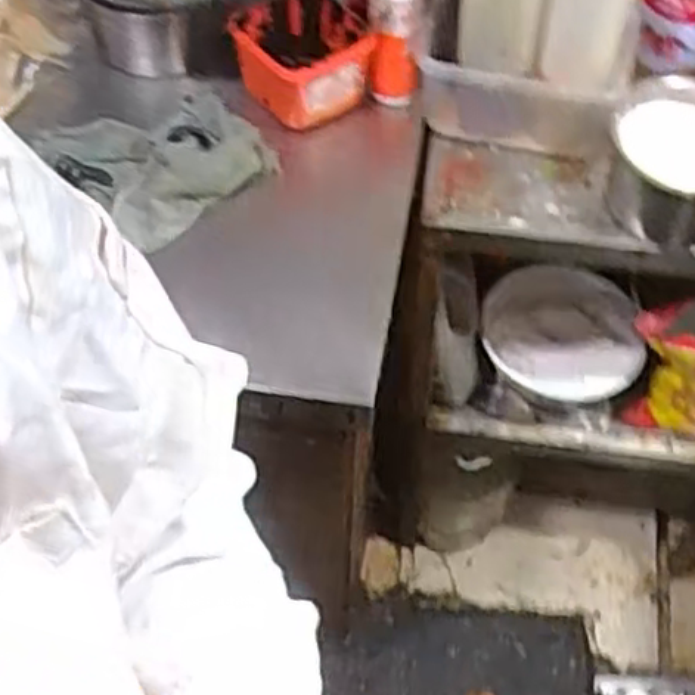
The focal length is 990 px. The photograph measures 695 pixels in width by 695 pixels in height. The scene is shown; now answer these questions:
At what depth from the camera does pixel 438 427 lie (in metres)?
1.320

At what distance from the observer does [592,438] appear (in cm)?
127.3

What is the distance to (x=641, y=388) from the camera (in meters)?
1.243

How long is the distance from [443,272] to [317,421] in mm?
344

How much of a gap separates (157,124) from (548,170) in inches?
15.76

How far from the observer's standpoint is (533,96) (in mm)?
952

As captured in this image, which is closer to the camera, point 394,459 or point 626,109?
point 626,109

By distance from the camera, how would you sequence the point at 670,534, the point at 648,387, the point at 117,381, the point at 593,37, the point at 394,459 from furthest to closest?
the point at 670,534, the point at 394,459, the point at 648,387, the point at 593,37, the point at 117,381

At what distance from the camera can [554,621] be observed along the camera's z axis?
1.551 metres

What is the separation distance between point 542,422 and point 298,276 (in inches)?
19.67

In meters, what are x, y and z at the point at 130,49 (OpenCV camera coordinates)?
(-0.231, -0.320, 1.085)

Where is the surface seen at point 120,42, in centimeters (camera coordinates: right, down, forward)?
(-24.2, -32.7, 108.6)

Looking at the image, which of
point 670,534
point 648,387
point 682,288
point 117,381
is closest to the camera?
point 117,381

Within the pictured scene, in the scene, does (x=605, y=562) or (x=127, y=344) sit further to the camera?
(x=605, y=562)

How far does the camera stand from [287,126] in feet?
3.403

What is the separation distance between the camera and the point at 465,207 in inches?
39.43

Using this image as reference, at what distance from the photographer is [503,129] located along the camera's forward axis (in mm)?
1006

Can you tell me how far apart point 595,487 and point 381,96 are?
2.874 ft

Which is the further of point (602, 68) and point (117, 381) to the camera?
point (602, 68)

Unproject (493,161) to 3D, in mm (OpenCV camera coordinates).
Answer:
(153, -195, 1031)

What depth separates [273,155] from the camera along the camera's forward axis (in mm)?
994

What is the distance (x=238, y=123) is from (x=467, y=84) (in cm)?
23.3

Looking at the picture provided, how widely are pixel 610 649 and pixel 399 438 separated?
515 mm
